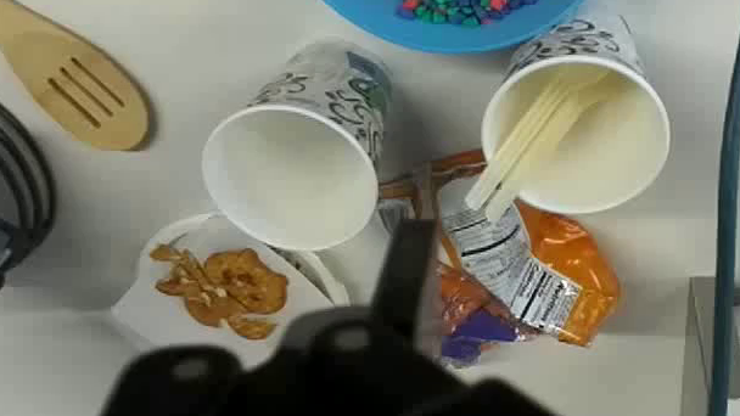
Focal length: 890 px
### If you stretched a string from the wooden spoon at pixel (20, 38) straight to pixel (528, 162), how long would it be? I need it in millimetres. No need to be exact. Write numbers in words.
three hundred thirty-two millimetres

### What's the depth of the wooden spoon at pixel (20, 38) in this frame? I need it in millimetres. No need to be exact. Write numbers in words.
five hundred seventy-nine millimetres

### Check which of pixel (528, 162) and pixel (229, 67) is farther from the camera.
pixel (229, 67)

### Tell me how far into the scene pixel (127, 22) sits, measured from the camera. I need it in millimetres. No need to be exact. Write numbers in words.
five hundred sixty-three millimetres

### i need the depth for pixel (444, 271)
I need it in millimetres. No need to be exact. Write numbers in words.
five hundred fifty-three millimetres

